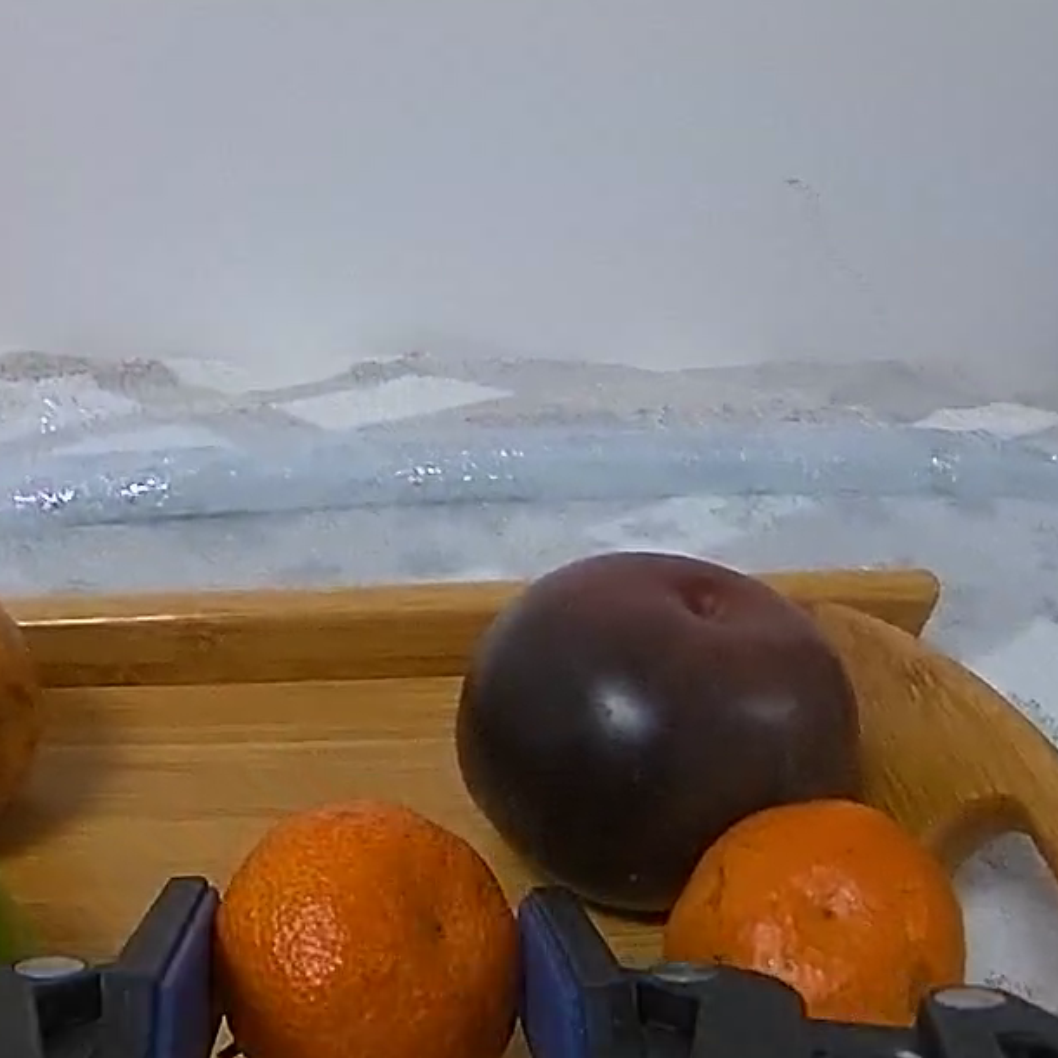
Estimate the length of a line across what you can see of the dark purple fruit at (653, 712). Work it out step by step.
Real span ≈ 6.0 cm
Endpoints: (486, 814), (808, 619)
Apparent span = √((808 − 486)² + (814 − 619)²) = 376 px
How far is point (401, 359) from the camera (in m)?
0.575
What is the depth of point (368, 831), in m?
0.136
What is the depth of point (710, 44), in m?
0.520
